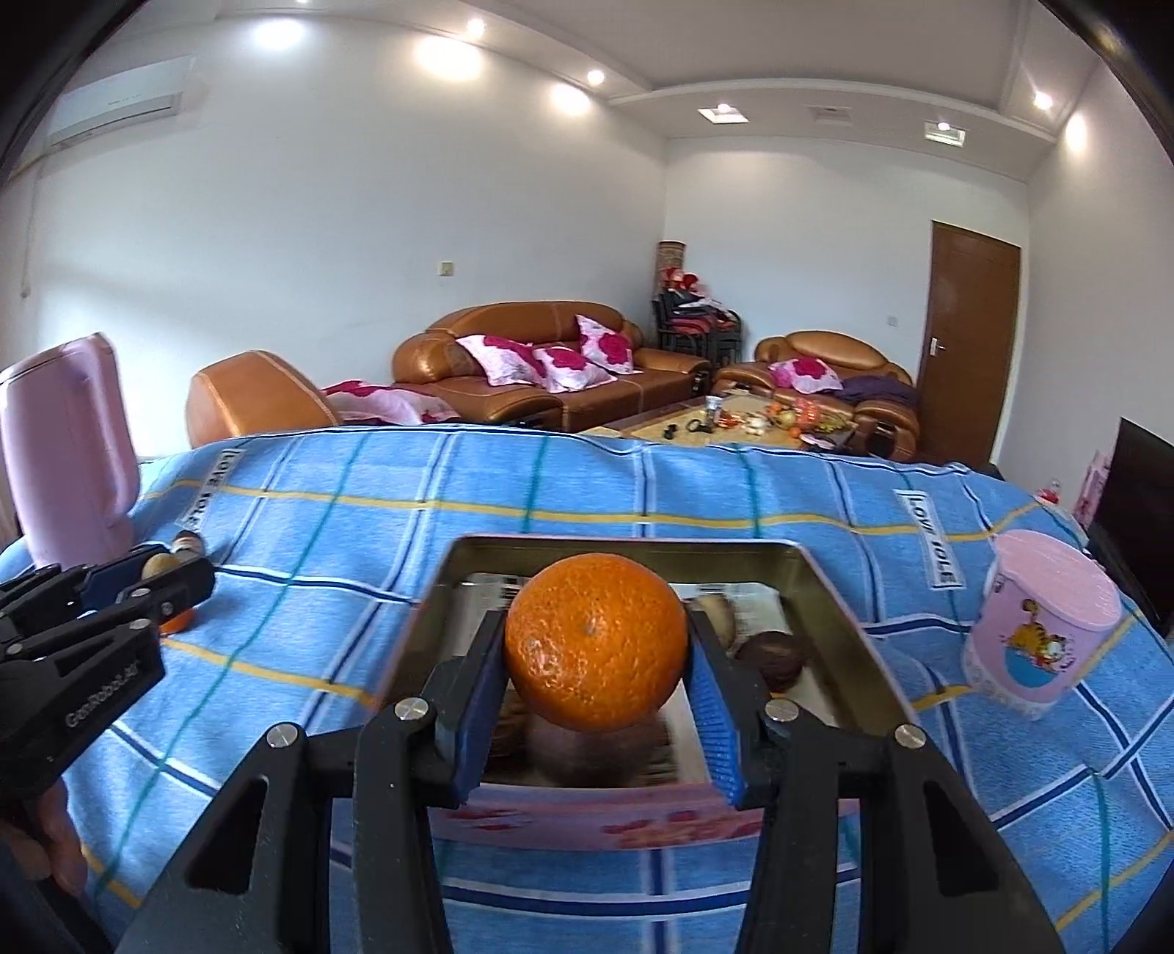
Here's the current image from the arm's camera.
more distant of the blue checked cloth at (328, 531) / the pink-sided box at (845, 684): The blue checked cloth.
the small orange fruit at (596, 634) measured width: 43 millimetres.
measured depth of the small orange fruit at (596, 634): 97 millimetres.
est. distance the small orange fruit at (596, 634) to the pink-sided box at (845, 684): 154 millimetres.
